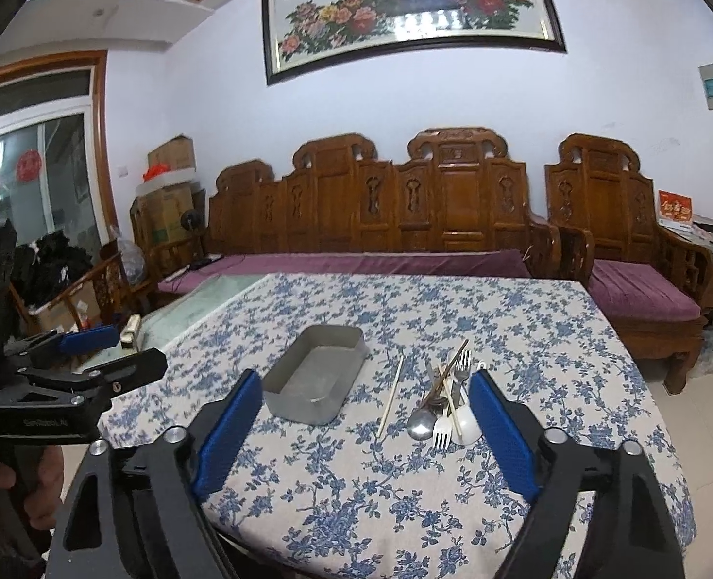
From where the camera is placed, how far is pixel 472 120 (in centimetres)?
128.5

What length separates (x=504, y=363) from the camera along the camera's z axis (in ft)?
1.583

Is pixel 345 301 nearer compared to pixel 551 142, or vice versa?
pixel 345 301

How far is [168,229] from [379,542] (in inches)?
85.83

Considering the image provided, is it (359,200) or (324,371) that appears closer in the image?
(324,371)

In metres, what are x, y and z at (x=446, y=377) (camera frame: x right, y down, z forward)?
(0.151, 0.147, 0.472)

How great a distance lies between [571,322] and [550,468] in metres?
0.657

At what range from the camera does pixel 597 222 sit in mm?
1133

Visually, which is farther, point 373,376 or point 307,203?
point 307,203

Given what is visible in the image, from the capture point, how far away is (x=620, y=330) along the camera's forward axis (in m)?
0.716

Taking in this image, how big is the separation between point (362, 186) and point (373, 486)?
1.516m

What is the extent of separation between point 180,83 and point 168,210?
47.52 inches

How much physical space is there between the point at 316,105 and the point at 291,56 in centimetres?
42.8

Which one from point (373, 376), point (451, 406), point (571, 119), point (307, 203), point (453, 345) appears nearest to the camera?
point (451, 406)

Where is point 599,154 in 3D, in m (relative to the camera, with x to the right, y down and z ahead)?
(1.241, -0.711, 1.038)

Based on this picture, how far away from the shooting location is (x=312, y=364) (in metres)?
0.560

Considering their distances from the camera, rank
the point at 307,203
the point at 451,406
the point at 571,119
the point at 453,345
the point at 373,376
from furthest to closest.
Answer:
the point at 307,203, the point at 571,119, the point at 453,345, the point at 373,376, the point at 451,406

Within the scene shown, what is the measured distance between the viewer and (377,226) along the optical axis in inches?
62.43

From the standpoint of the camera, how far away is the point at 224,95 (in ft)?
5.610

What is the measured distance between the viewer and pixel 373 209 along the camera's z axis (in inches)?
62.40

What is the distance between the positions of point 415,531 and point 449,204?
143.8cm

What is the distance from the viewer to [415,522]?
0.252 m

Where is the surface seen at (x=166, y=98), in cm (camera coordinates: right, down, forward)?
(-173.1, -173.4, 188.0)
